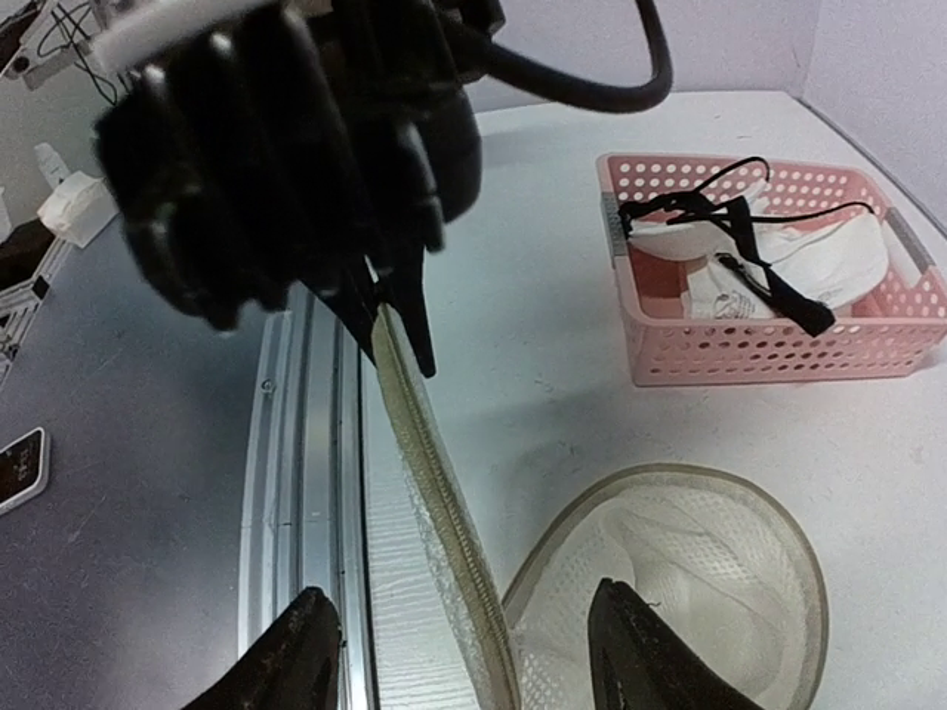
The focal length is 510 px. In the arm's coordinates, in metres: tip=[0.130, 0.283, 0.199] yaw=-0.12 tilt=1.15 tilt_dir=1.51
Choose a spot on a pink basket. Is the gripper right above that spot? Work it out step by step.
Pink basket: at (770, 348)
Going straight down, the gripper lands at: (469, 615)
Gap right in the picture ≈ 0.197 m
Gap up in the picture ≈ 0.182 m
Picture right, in the arm's axes = (cos(yaw), sin(yaw)) = (cos(-0.12), sin(-0.12)) = (0.993, -0.120)
Picture up, in the arm's axes = (-sin(yaw), cos(yaw)) = (0.120, 0.993)
Move = gap right × picture right + gap up × picture up = 0.197 × (0.993, -0.120) + 0.182 × (0.120, 0.993) = (0.217, 0.157) m
New position = tip + move = (0.130, 0.283) + (0.217, 0.157) = (0.347, 0.440) m
Length of the move = √(0.217² + 0.157²) = 0.268 m
Lined up (within 0.02 m)? 0.268 ≥ 0.02, so no
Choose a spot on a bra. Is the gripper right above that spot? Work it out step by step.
Bra: at (770, 244)
Going straight down, the gripper lands at: (469, 615)
Gap right in the picture ≈ 0.253 m
Gap up in the picture ≈ 0.300 m
Picture right, in the arm's axes = (cos(yaw), sin(yaw)) = (cos(-0.12), sin(-0.12)) = (0.993, -0.120)
Picture up, in the arm's axes = (-sin(yaw), cos(yaw)) = (0.120, 0.993)
Move = gap right × picture right + gap up × picture up = 0.253 × (0.993, -0.120) + 0.300 × (0.120, 0.993) = (0.287, 0.268) m
New position = tip + move = (0.130, 0.283) + (0.287, 0.268) = (0.417, 0.551) m
Length of the move = √(0.287² + 0.268²) = 0.393 m
Lined up (within 0.02 m)? 0.393 ≥ 0.02, so no
